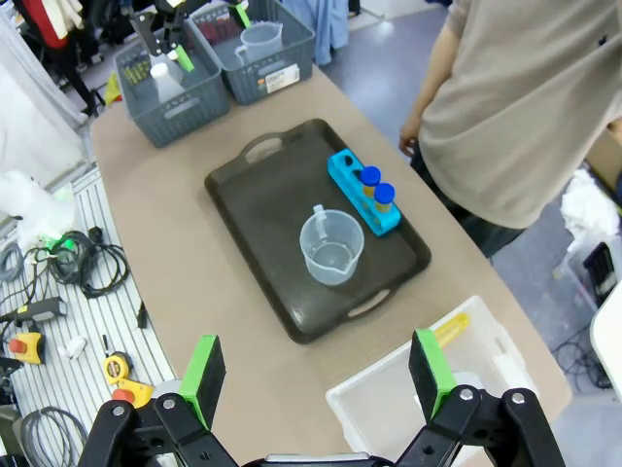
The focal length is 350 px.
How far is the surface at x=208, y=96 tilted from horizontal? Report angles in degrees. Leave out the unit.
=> 85
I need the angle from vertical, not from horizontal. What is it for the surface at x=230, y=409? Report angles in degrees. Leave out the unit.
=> 90
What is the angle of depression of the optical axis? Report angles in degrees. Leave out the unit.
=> 67
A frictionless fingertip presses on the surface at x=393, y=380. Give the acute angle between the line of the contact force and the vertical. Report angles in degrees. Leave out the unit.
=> 3
